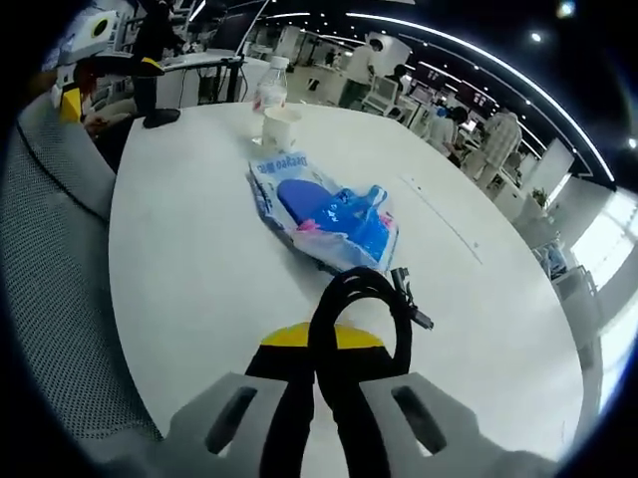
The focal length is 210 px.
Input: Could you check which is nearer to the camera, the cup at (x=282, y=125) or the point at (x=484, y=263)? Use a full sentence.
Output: Out of the cup at (x=282, y=125) and the point at (x=484, y=263), closest to the camera is the cup at (x=282, y=125).
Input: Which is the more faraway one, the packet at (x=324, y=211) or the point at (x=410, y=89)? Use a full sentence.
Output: In this photo, of the packet at (x=324, y=211) and the point at (x=410, y=89), the more distant one is the point at (x=410, y=89).
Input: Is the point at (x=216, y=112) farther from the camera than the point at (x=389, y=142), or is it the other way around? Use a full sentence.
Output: Between the point at (x=216, y=112) and the point at (x=389, y=142), the one lying at greater depth is the point at (x=389, y=142).
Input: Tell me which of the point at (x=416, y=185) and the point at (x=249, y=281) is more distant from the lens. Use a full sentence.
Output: Checking the point at (x=416, y=185) against the point at (x=249, y=281), the farther from the camera turns out to be the point at (x=416, y=185).
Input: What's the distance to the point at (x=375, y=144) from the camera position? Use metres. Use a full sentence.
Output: The point at (x=375, y=144) sits 0.57 meters from the camera.
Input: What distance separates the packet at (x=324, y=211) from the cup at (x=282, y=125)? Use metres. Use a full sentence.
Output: The 3D distance between the packet at (x=324, y=211) and the cup at (x=282, y=125) comes to 0.16 meters.
